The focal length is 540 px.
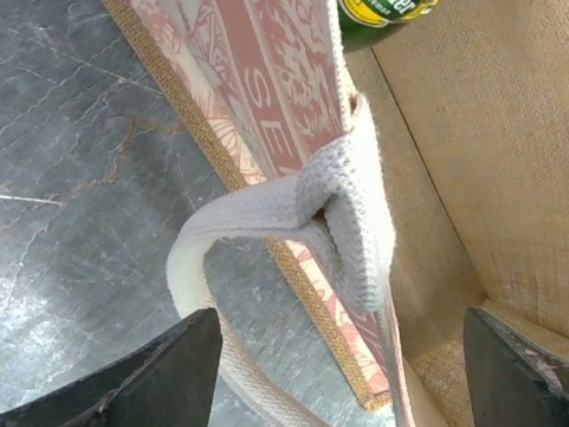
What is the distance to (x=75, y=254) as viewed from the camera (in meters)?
0.319

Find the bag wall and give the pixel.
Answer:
(262, 68)

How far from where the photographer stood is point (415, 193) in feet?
1.279

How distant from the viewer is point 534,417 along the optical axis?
0.282ft

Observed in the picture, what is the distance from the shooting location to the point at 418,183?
38.9 centimetres

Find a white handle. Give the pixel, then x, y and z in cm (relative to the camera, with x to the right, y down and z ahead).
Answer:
[355,223], at (1.3, 0.2, 10.0)

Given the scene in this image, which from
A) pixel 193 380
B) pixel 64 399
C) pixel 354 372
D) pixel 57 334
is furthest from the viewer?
pixel 354 372

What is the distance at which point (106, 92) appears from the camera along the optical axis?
0.315 m

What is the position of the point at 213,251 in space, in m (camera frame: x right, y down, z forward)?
(-0.044, 0.024, 0.347)

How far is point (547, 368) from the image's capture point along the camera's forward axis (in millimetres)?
93

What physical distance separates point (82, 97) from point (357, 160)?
25.1cm

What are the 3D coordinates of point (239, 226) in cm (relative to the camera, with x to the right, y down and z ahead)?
(-1.1, 0.3, 13.7)

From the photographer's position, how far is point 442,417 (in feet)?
1.102

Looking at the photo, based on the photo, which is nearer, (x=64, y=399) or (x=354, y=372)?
(x=64, y=399)

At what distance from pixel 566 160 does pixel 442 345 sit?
162 mm

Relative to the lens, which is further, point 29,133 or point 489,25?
point 29,133

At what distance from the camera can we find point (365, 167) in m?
0.099

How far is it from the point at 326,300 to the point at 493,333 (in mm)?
260

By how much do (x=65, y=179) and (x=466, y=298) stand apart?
0.296 metres
